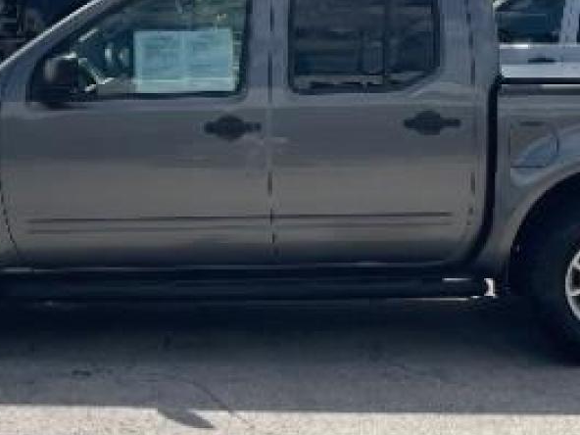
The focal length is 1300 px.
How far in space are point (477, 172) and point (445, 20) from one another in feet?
2.38

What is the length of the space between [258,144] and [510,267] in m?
1.31

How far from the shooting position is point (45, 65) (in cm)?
580

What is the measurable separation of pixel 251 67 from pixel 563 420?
2.06 metres

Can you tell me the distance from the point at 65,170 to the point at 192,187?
58 centimetres

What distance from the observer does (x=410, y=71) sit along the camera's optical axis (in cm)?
592

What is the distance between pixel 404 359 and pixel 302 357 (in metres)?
0.48

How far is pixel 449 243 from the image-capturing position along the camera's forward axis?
5.98 meters

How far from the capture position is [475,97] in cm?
587

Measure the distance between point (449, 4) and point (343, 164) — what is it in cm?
91

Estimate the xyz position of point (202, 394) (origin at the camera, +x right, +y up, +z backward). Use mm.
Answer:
(-376, -756, -5650)

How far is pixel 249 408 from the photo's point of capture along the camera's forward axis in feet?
17.9

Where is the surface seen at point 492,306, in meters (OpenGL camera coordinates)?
(1.12, -0.49, -7.25)

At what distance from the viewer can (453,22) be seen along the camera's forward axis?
595cm

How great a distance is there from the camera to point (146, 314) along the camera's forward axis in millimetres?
7026

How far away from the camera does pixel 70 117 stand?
5.82m

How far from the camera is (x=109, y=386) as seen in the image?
18.9 ft

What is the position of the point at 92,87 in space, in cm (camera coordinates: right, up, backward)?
(-90, 59, -588)
